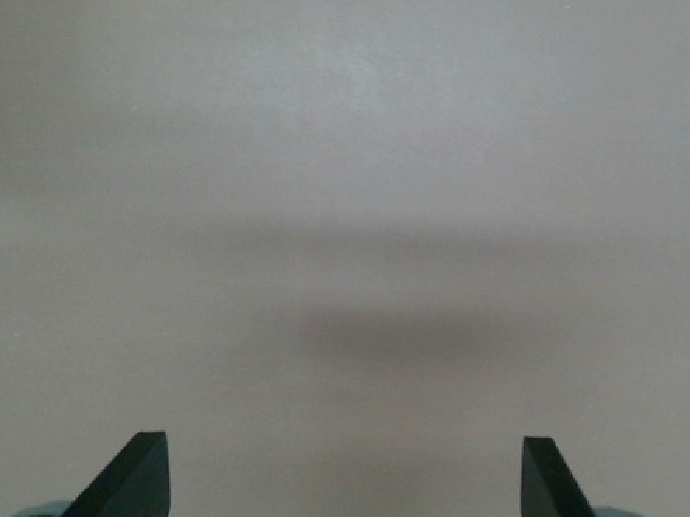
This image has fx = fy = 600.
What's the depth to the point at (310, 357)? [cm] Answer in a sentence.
From the lens, the point at (310, 357) is about 58.1 cm away.
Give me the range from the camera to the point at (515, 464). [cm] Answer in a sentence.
The distance from the camera to the point at (515, 464) is 58.9 cm.
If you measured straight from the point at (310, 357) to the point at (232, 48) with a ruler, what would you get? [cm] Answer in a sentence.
The point at (232, 48) lies at a distance from the point at (310, 357) of about 29.2 cm.
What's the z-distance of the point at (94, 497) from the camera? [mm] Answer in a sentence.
The camera is separated from the point at (94, 497) by 123 mm.
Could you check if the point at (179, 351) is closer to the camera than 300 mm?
nope
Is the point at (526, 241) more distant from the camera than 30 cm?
yep
